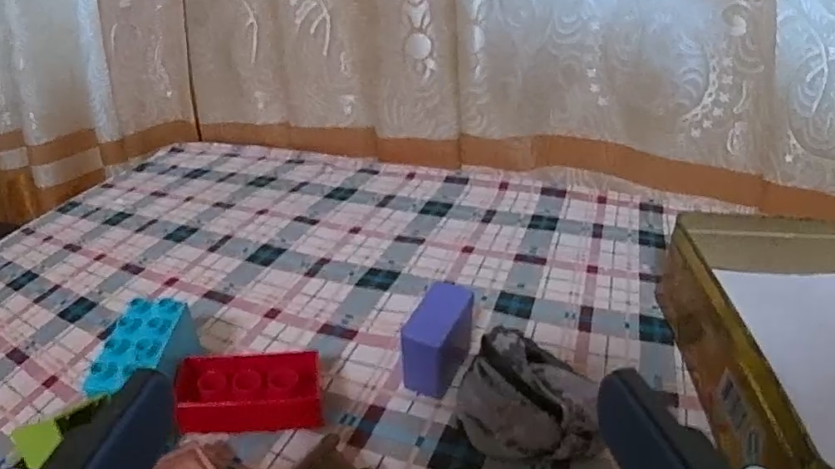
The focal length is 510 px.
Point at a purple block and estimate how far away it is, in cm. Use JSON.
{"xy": [435, 336], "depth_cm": 20.3}
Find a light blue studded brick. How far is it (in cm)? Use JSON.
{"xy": [137, 346], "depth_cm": 19.4}
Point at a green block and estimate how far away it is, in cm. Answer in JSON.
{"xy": [36, 440], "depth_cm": 14.2}
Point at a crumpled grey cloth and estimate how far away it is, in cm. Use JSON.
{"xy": [523, 400], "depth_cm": 17.7}
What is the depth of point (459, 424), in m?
0.21
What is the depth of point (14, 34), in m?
0.52
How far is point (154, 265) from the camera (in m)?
0.33
